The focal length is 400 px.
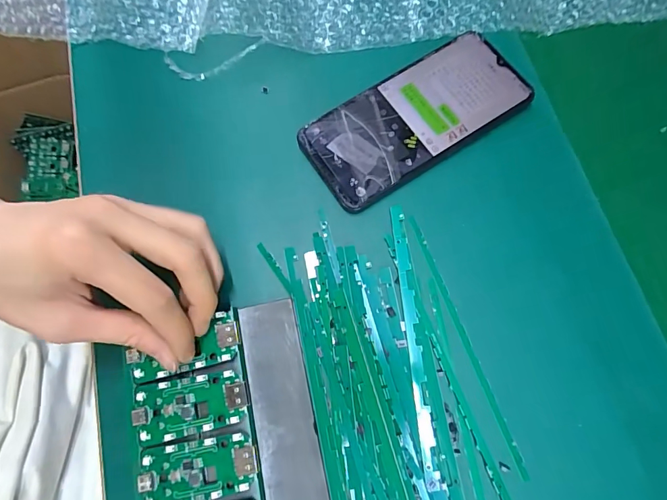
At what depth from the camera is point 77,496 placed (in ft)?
1.14

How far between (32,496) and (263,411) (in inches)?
8.58

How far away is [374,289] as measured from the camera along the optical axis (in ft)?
0.84

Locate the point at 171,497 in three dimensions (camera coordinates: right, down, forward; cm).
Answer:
(-8.7, 13.3, 21.6)

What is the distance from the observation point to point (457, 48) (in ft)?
0.97

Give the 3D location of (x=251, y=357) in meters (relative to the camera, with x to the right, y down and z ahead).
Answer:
(-0.048, 0.064, 0.239)

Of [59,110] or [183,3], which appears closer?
[183,3]

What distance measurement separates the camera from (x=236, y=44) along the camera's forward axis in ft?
0.96

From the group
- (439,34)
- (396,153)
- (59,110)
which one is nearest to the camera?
(396,153)

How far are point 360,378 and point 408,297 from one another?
58mm

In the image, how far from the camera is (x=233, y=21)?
0.29 m

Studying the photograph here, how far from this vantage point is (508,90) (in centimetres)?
28.5

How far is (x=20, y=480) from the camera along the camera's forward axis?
0.30m

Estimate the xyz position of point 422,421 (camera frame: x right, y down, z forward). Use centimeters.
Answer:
(5.1, 9.8, 23.1)

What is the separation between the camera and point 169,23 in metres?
0.32

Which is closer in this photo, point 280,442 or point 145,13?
point 280,442

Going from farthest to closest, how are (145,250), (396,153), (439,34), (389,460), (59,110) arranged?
1. (59,110)
2. (439,34)
3. (396,153)
4. (389,460)
5. (145,250)

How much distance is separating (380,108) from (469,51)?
0.08 m

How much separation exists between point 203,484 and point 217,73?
10.76 inches

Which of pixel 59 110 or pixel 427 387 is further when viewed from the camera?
pixel 59 110

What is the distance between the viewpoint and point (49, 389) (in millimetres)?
331

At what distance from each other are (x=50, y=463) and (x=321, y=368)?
0.25 m

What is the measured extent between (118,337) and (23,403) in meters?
0.18
